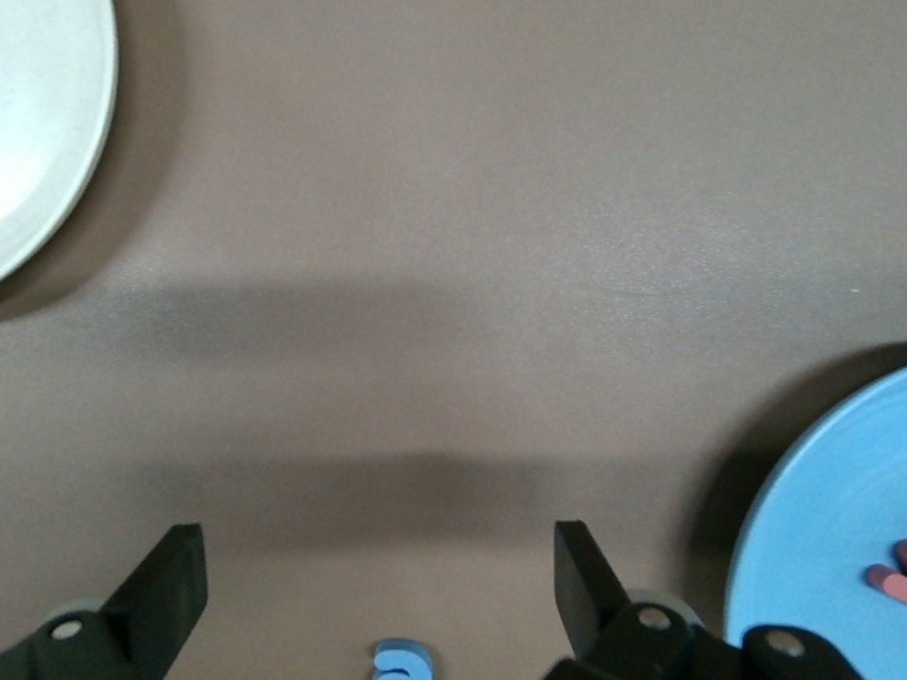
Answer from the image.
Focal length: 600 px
[request] Estimate the distance between the camera and the blue plate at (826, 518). Give it in inches. No need to be exact.
[reply] 9 inches
[request] Before grasping the blue plate, should you move the gripper right? (Y/N)
[reply] Y
